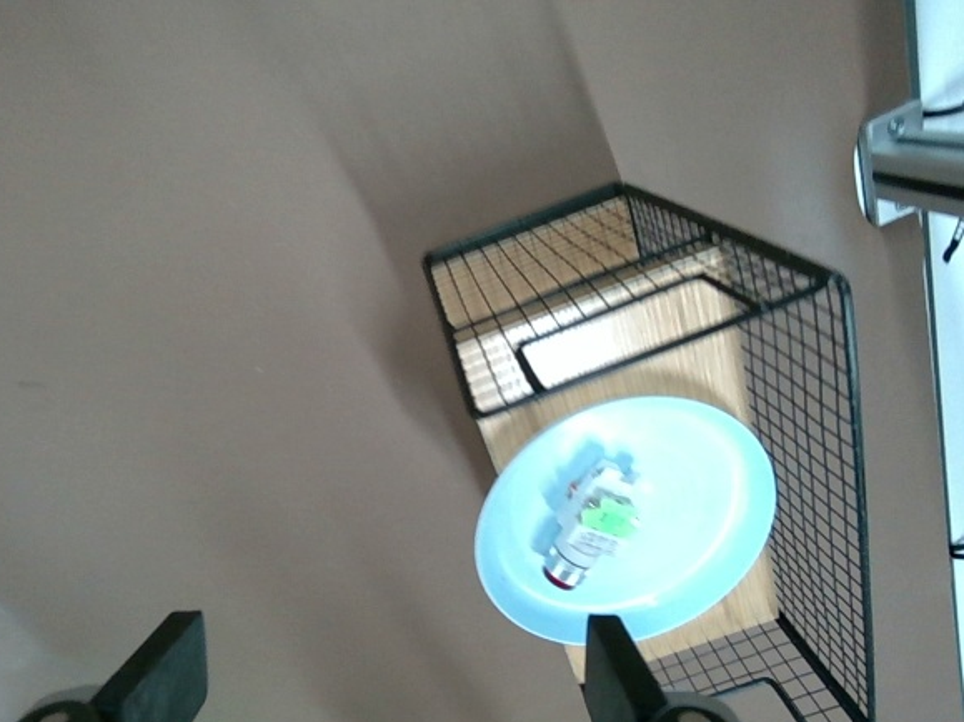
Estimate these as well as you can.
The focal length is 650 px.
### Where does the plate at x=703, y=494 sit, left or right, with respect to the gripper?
right

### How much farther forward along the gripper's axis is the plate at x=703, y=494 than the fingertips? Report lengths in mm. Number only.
235

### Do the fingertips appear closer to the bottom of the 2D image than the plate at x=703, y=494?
yes

